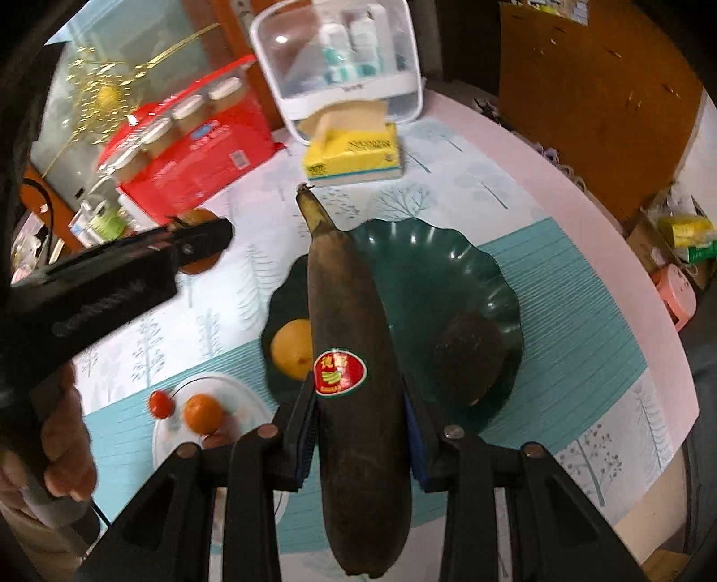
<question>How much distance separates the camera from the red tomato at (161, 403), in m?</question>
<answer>0.25 m</answer>
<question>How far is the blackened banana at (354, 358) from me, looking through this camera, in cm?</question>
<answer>10 cm</answer>
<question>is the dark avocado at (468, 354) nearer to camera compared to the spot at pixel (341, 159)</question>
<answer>Yep</answer>
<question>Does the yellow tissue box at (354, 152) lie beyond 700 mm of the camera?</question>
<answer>Nope</answer>
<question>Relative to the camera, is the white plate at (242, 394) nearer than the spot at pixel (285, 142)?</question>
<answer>Yep</answer>
